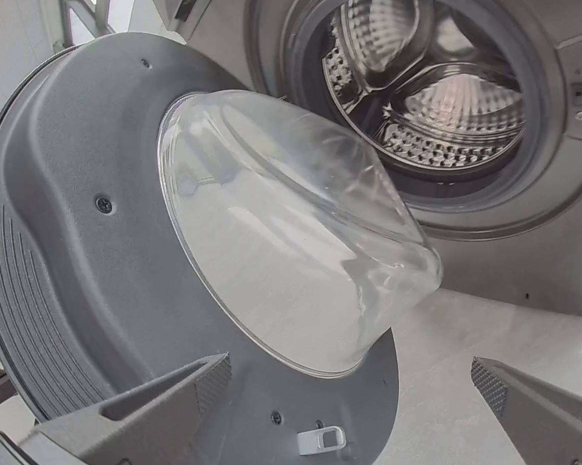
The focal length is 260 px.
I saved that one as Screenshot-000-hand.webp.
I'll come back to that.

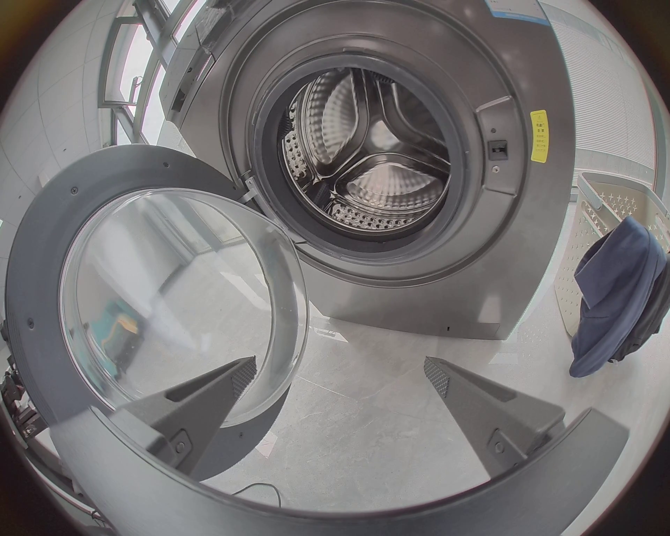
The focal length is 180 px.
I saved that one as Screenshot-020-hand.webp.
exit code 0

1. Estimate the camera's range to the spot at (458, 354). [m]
0.395 m
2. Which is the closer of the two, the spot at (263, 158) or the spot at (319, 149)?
the spot at (263, 158)
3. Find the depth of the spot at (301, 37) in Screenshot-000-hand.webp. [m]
0.256 m
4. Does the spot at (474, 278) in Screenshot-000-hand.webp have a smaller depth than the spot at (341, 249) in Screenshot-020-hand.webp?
nope
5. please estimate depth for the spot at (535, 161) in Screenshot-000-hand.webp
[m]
0.186 m
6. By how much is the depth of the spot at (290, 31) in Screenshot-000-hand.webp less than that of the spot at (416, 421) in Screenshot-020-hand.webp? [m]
0.067 m
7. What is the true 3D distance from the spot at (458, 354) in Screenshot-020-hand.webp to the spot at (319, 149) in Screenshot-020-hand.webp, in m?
0.706 m
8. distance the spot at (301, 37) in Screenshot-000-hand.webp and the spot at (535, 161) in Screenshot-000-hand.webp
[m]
0.291 m
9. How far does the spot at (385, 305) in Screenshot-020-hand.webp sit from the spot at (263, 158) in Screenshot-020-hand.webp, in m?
0.388 m
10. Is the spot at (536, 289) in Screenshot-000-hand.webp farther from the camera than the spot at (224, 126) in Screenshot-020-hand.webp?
yep
